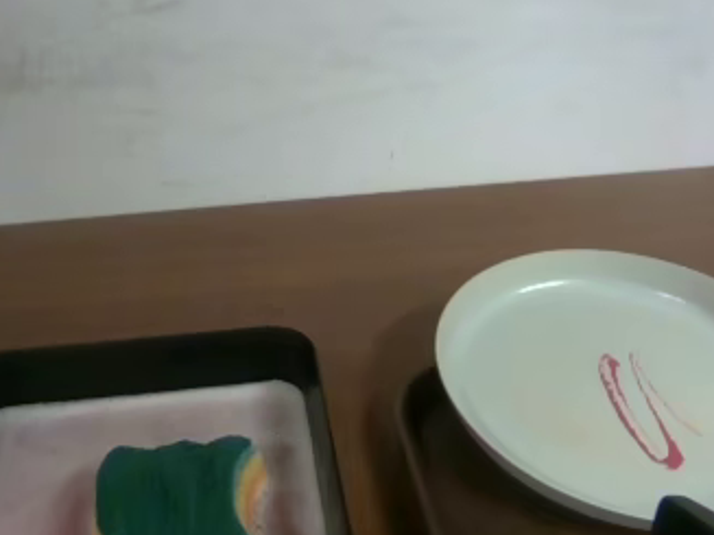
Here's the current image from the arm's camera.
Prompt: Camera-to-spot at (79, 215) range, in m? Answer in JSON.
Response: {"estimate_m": 0.612}

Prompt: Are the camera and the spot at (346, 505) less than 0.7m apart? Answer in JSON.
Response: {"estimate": true}

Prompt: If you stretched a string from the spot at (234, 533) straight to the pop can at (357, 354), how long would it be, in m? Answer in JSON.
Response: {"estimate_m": null}

